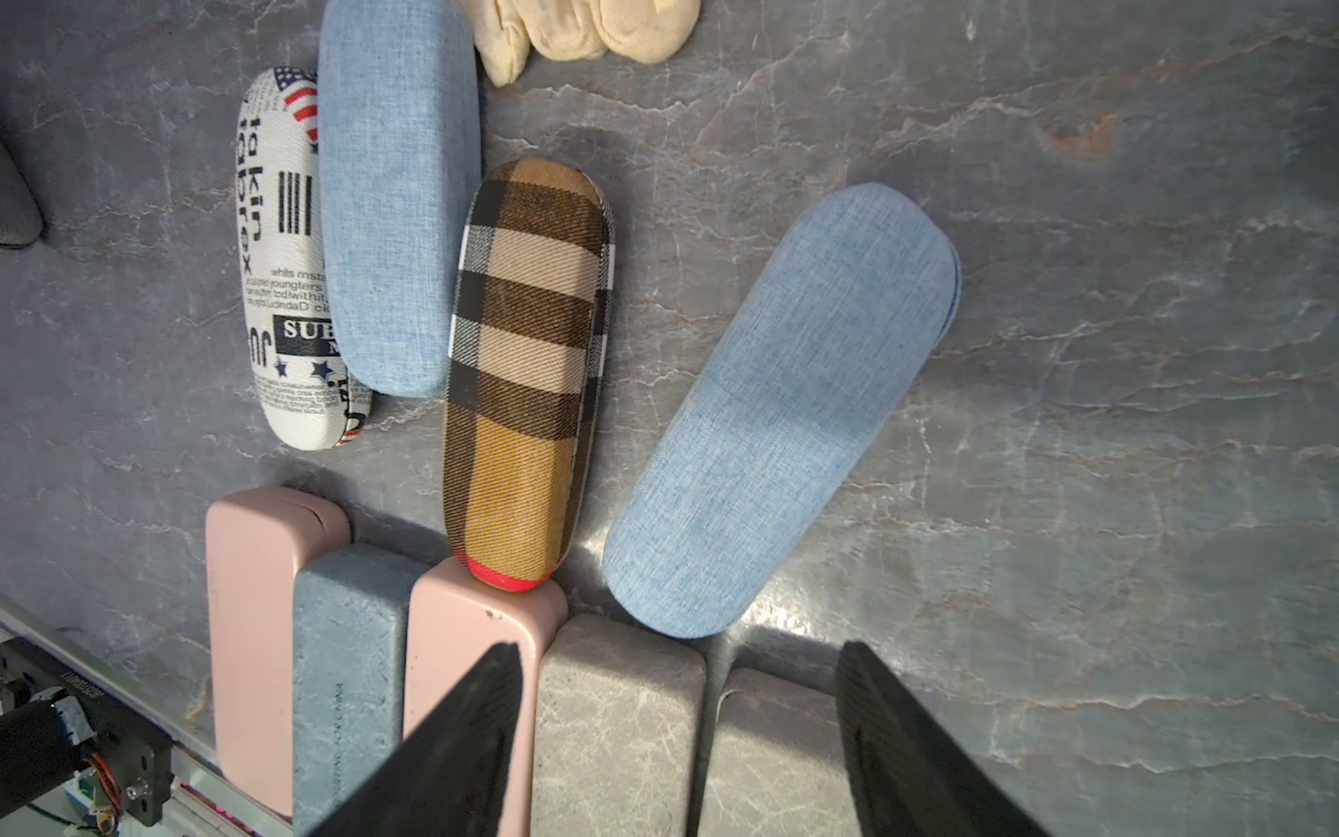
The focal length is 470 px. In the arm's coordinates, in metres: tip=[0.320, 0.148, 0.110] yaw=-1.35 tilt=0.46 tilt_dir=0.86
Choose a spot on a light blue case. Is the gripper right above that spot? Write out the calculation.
Light blue case: at (781, 413)
Going straight down, the gripper lands at: (732, 544)
Offset right in the image ~ 0.016 m
Offset up in the image ~ 0.044 m
Image right, in the arm's axes = (cos(yaw), sin(yaw)) = (cos(-1.35), sin(-1.35)) = (0.219, -0.976)
Image up, in the arm's axes = (-sin(yaw), cos(yaw)) = (0.976, 0.219)
Move = offset right * image right + offset up * image up = 0.016 * (0.219, -0.976) + 0.044 * (0.976, 0.219) = (0.046, -0.006) m
New position = tip + move = (0.320, 0.148) + (0.046, -0.006) = (0.366, 0.142) m
Distance to move = sqrt(0.046**2 + (-0.006)**2) = 0.046 m
Lined up (within 0.02 m)? 0.046 >= 0.02, so no
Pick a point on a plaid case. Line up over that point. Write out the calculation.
Plaid case: at (524, 378)
Going straight down, the gripper lands at: (732, 544)
Offset right in the image ~ -0.074 m
Offset up in the image ~ 0.054 m
Image right, in the arm's axes = (cos(yaw), sin(yaw)) = (cos(-1.35), sin(-1.35)) = (0.219, -0.976)
Image up, in the arm's axes = (-sin(yaw), cos(yaw)) = (0.976, 0.219)
Move = offset right * image right + offset up * image up = -0.074 * (0.219, -0.976) + 0.054 * (0.976, 0.219) = (0.036, 0.084) m
New position = tip + move = (0.320, 0.148) + (0.036, 0.084) = (0.356, 0.232) m
Distance to move = sqrt(0.036**2 + 0.084**2) = 0.091 m
Lined up before the move (within 0.02 m)? 0.091 >= 0.02, so no
